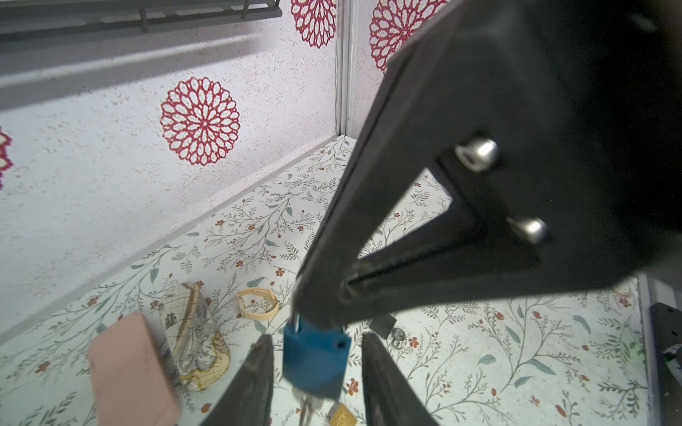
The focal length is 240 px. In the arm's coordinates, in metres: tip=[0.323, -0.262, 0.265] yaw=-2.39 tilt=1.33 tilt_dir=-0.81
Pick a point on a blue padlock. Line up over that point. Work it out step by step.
Blue padlock: at (313, 359)
Going straight down, the gripper lands at: (318, 348)
Error right in the image ≈ -0.002 m
Error up in the image ≈ -0.006 m
Image right, in the arm's axes = (cos(yaw), sin(yaw)) = (cos(-2.39), sin(-2.39)) = (-0.731, -0.683)
Image up, in the arm's axes = (-sin(yaw), cos(yaw)) = (0.683, -0.731)
Move = error right × image right + error up × image up = -0.002 × (-0.731, -0.683) + (-0.006) × (0.683, -0.731) = (-0.003, 0.006) m
New position = tip + move = (0.323, -0.262) + (-0.003, 0.006) = (0.320, -0.256) m
Length of the move = √((-0.003)² + 0.006²) = 0.007 m
Lined up already (within 0.02 m)? 0.007 < 0.02, so yes
